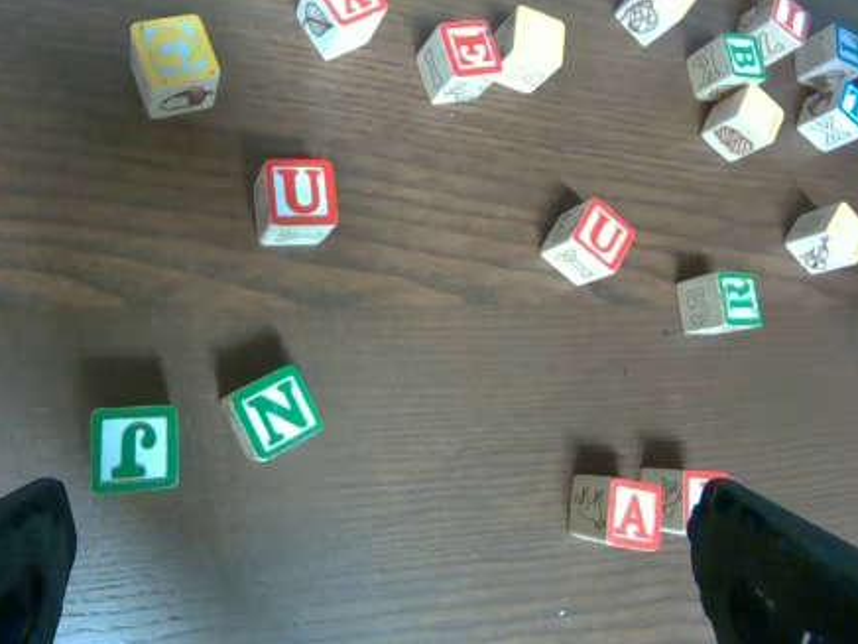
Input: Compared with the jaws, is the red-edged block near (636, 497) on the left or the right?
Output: right
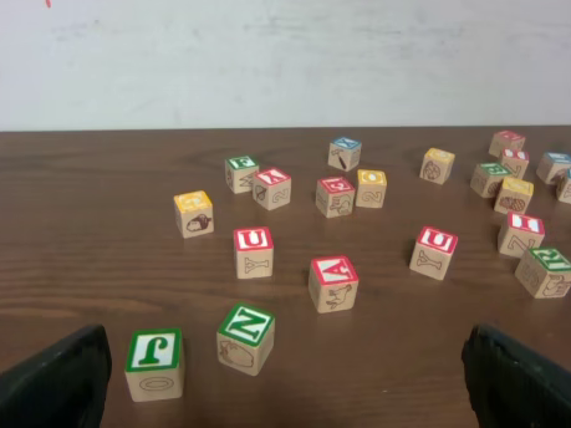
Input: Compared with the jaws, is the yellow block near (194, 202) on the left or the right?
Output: left
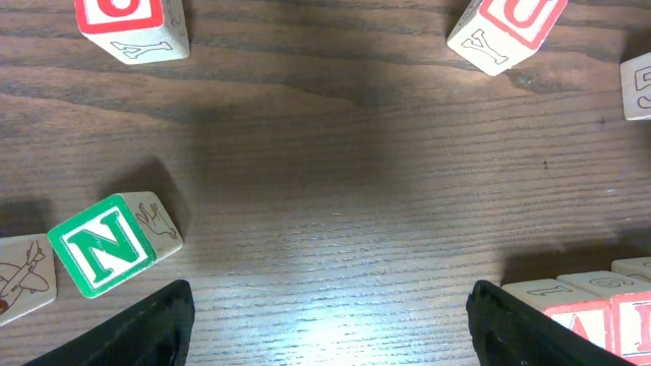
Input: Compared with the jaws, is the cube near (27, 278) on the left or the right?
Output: left
